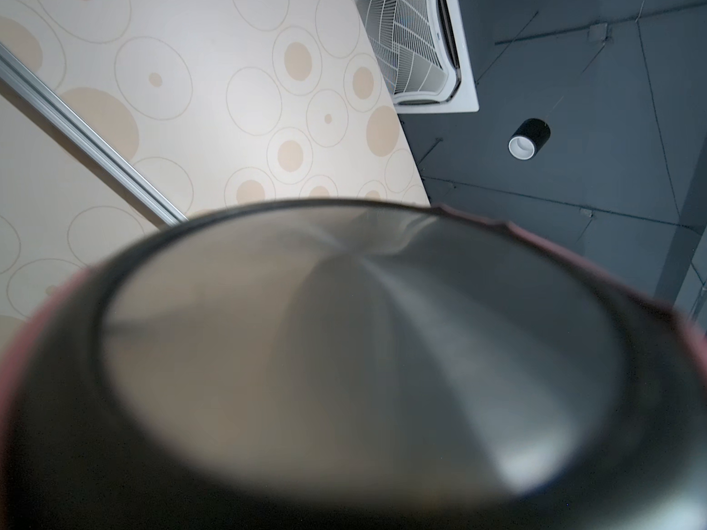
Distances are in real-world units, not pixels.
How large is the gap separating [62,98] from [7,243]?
0.689 feet

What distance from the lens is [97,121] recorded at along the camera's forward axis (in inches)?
16.49

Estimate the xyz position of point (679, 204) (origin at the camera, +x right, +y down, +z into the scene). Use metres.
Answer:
(2.135, -0.370, 2.174)

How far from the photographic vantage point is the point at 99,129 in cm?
42.3

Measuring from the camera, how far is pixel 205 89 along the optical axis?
489mm

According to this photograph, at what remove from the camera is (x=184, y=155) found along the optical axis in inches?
19.67

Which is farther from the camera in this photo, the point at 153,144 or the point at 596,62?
the point at 596,62

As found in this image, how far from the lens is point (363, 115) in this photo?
0.685 m

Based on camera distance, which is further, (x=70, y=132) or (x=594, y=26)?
(x=594, y=26)

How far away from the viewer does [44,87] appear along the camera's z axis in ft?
1.163

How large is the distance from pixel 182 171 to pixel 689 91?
255.0cm

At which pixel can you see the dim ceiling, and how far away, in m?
(606, 64), 1.952 m

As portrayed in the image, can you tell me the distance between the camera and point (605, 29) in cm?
185.2

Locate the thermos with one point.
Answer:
(346,372)

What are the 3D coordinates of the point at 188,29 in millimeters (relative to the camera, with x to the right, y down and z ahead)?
(-255, -339, 451)

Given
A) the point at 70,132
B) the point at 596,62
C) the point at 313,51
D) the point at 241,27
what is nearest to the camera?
the point at 70,132

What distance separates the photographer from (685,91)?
178.7 centimetres

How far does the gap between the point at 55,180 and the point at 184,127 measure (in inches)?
7.77

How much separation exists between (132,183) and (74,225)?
0.111 metres
